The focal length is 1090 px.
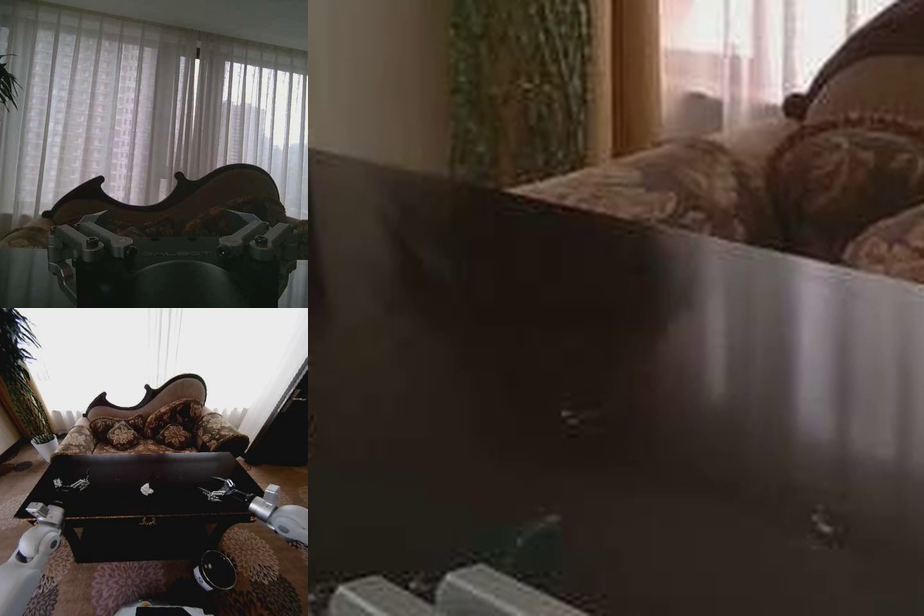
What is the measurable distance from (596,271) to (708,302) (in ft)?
0.268

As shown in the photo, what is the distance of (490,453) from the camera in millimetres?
433

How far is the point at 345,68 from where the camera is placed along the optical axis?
2.862 metres

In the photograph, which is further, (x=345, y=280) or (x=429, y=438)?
(x=345, y=280)

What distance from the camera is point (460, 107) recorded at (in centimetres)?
228.4

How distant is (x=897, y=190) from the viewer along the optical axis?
5.175ft

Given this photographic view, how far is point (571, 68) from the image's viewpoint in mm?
2250

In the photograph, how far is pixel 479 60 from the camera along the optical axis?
7.333 ft

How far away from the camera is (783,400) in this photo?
0.457m

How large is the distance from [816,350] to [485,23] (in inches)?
72.03

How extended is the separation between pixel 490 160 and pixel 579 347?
1.836 meters

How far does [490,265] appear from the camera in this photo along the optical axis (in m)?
0.637

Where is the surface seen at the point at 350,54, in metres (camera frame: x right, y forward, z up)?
(-0.657, 2.864, 0.644)

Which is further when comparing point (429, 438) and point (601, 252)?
point (601, 252)

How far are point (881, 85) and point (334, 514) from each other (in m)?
1.553

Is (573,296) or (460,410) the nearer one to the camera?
(460,410)

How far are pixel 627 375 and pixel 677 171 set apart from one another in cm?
119.1

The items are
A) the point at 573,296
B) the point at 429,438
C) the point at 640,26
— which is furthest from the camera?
the point at 640,26

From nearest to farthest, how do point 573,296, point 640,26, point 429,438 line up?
1. point 429,438
2. point 573,296
3. point 640,26

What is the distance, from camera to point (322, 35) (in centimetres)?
279.1

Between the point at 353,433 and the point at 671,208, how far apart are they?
1.155 m

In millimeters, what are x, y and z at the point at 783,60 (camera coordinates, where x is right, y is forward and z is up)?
(412, 2627, 608)

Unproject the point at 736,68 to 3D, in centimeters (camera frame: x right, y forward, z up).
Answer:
(31.0, 275.3, 61.1)
